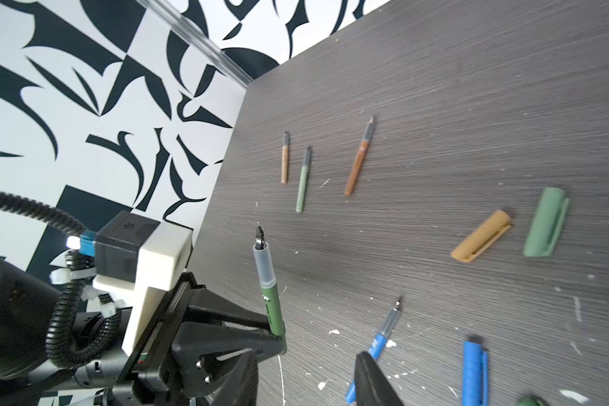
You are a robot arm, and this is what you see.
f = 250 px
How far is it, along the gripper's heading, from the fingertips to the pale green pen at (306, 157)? 401 millimetres
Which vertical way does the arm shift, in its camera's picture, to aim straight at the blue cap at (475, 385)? Down
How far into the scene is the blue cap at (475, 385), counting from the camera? 209 millimetres
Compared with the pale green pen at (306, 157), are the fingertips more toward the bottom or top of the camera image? Bottom
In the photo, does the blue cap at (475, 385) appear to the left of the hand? Nope
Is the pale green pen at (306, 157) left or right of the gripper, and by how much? Right 5 millimetres
